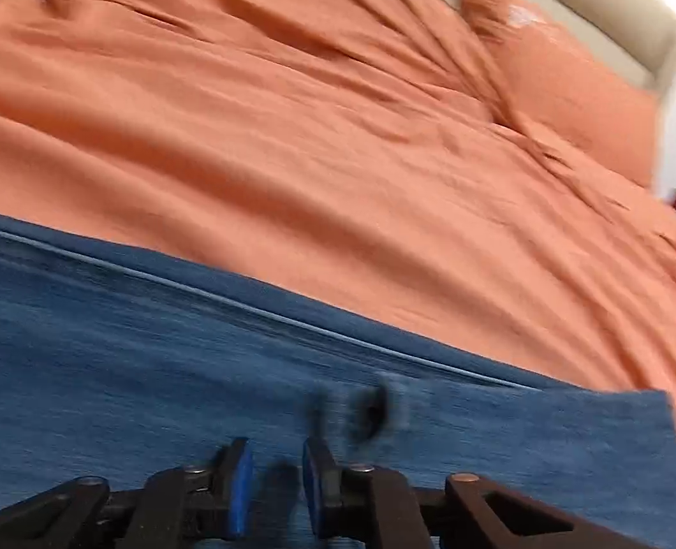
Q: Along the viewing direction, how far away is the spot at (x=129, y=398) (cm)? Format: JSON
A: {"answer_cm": 13.0}
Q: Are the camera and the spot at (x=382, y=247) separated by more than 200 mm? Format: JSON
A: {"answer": true}
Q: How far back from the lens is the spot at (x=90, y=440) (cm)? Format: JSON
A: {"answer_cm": 11.9}
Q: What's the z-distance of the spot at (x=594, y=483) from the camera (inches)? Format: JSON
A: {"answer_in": 7.9}
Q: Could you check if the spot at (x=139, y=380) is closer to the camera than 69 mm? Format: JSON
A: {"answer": false}
